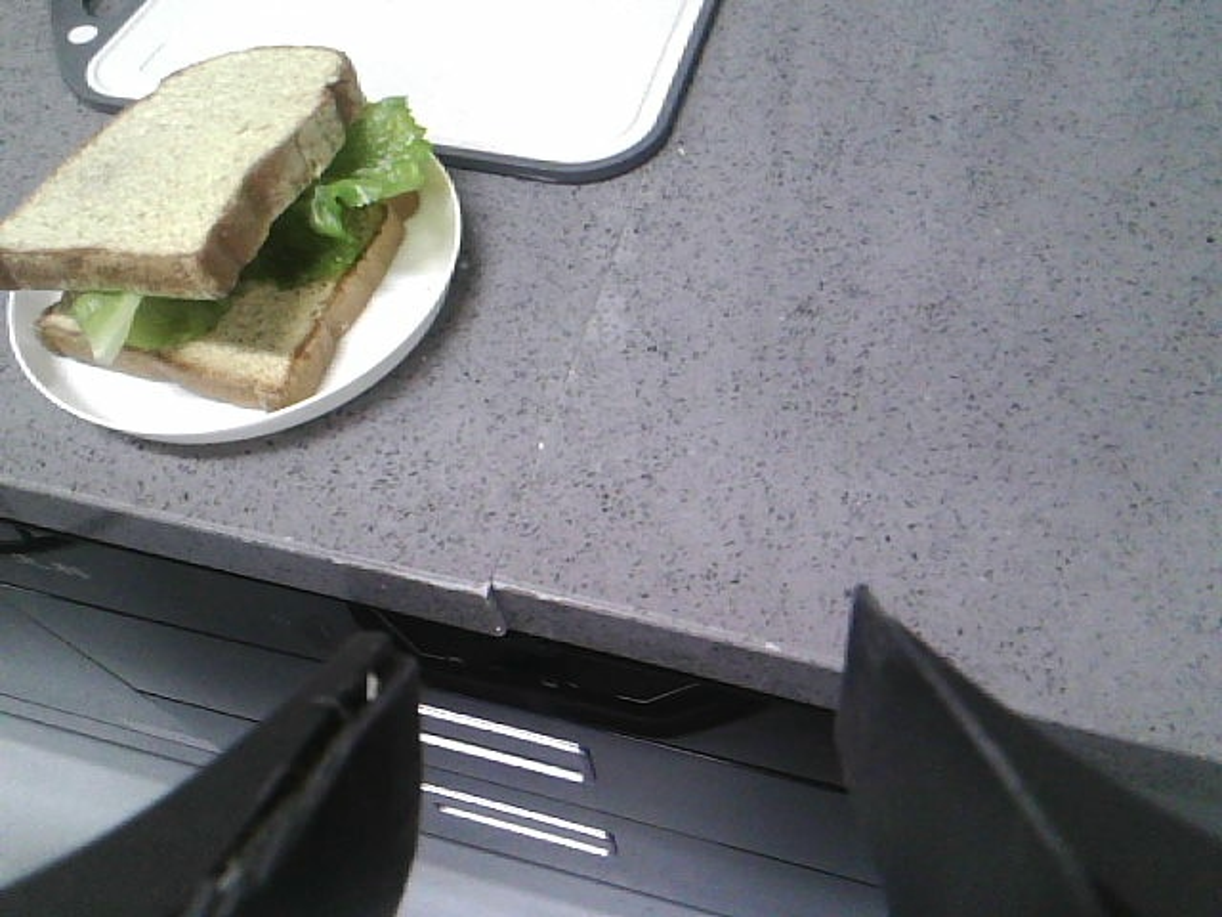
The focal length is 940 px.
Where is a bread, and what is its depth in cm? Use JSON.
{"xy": [167, 201], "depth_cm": 33.5}
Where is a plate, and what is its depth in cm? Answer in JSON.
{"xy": [163, 411], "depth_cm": 36.4}
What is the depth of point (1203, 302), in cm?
36.5
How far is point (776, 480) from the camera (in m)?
0.334
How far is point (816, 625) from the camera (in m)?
0.303
